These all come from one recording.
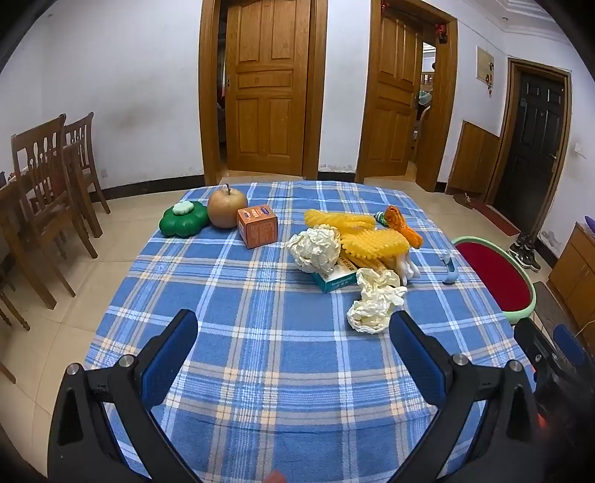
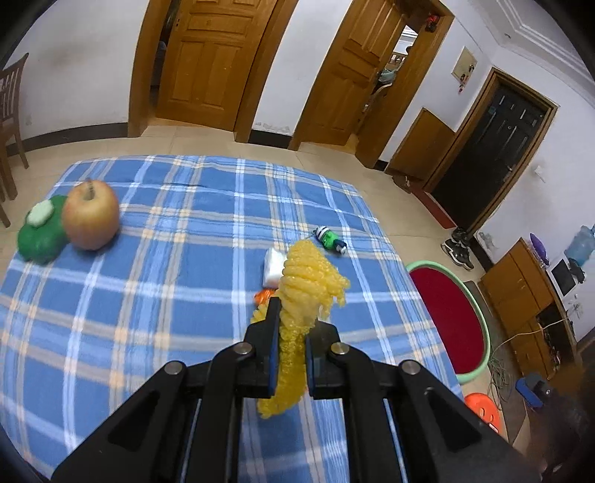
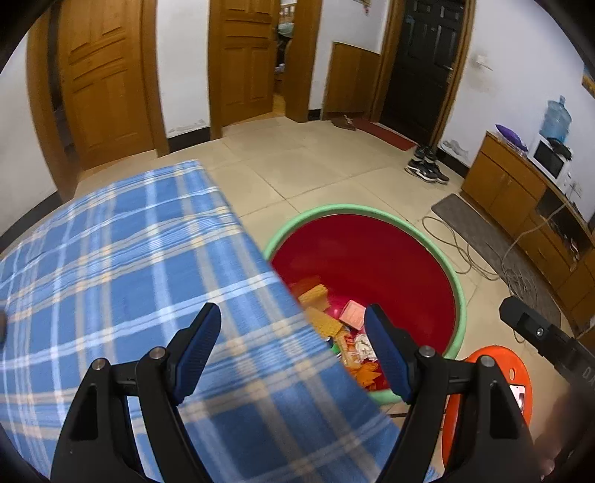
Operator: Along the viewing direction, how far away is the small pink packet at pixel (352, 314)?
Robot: Estimated at 0.413 m.
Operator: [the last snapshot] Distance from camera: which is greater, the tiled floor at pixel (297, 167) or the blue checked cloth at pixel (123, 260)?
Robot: That would be the tiled floor.
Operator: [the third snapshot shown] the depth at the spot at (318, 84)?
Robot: The spot at (318, 84) sits about 1.794 m away.
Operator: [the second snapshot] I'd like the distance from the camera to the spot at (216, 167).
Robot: About 0.325 m from the camera.
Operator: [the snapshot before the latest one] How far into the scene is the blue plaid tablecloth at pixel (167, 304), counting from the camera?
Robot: 0.172 m, roughly.
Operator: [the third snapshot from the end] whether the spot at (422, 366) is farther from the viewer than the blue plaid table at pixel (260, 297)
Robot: nope
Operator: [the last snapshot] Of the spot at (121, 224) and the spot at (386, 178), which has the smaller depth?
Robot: Pretty sure it's the spot at (121, 224).
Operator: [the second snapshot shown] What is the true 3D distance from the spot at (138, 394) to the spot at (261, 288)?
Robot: Approximately 0.173 m.
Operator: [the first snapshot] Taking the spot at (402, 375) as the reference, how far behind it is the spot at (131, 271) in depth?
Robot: The spot at (131, 271) sits 0.093 m further back.
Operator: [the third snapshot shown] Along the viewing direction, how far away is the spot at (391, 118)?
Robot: It's roughly 2.272 m from the lens.
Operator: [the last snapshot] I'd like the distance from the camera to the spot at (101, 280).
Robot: It's about 0.173 m away.
